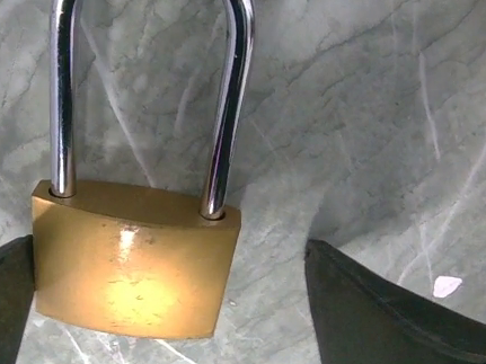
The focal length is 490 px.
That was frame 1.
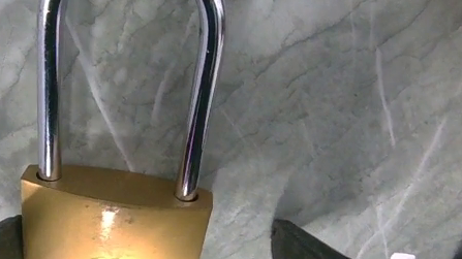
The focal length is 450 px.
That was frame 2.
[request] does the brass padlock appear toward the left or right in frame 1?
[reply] left
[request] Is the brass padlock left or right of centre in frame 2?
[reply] left
